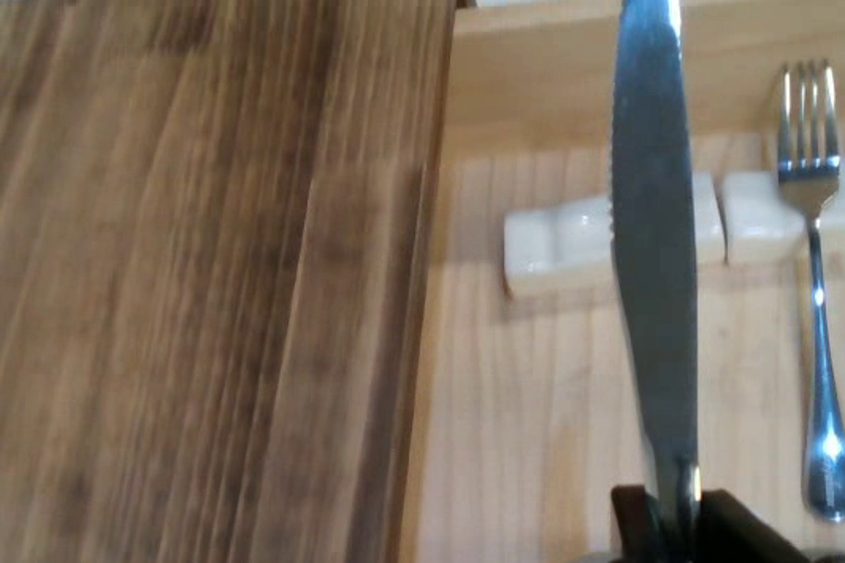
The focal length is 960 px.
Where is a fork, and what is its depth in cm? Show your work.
Position in the image: (809, 175)
Endpoints: (803, 64), (827, 519)
Span in the image = √((827 - 803)² + (519 - 64)²) = 456 px
Real span ≈ 20.5 cm
Distance from the camera = focal length × real span / span in the image = 960 × 20.5 / 456 = 43.2 cm
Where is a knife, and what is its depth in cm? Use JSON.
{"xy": [668, 422], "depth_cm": 17.2}
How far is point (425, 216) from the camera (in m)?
0.376
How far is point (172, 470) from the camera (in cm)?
35.5
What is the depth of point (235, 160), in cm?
40.8
